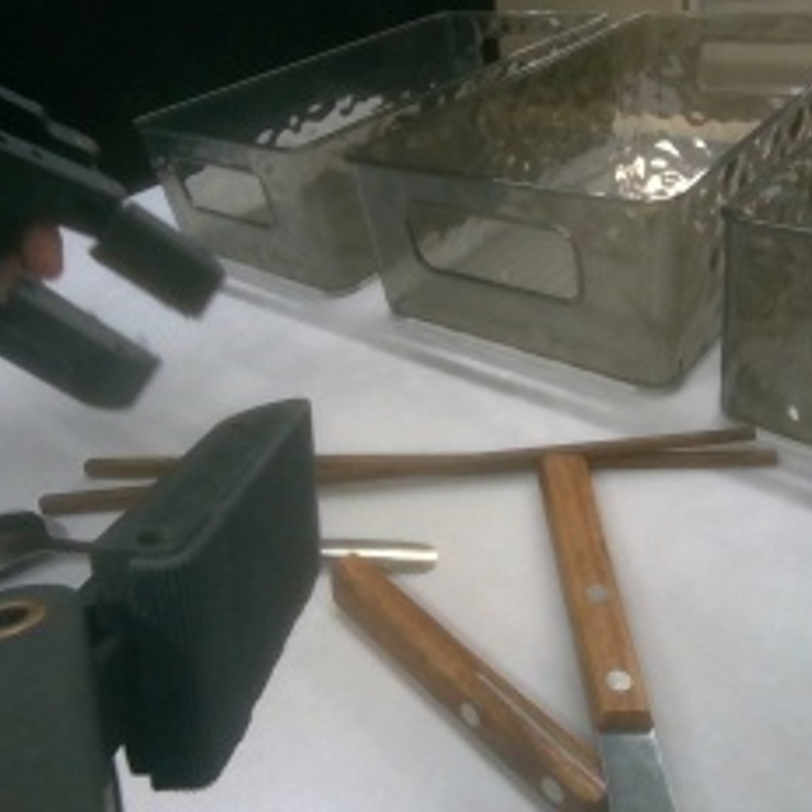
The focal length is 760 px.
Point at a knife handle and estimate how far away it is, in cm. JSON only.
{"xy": [551, 761], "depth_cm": 16.4}
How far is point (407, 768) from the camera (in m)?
0.181
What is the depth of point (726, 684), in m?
0.187
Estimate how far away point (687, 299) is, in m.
0.271
